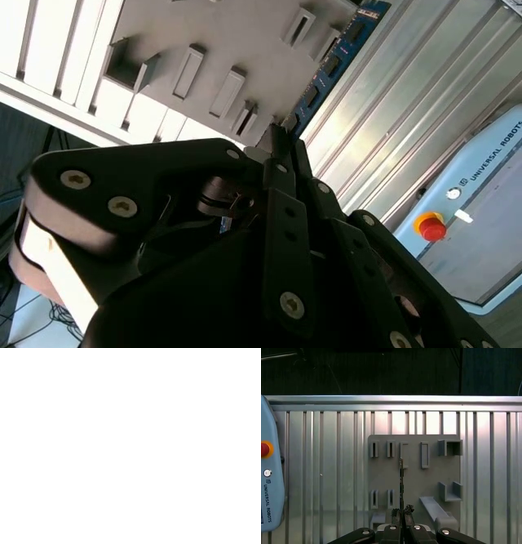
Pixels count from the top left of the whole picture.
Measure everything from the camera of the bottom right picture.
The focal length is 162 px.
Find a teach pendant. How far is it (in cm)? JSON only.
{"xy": [269, 478], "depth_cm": 33.2}
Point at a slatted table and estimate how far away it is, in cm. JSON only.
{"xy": [489, 470], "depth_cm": 37.1}
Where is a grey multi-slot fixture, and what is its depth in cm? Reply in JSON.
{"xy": [414, 475], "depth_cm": 36.3}
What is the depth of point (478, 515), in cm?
36.9
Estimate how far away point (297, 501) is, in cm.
36.8
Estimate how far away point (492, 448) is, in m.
0.37
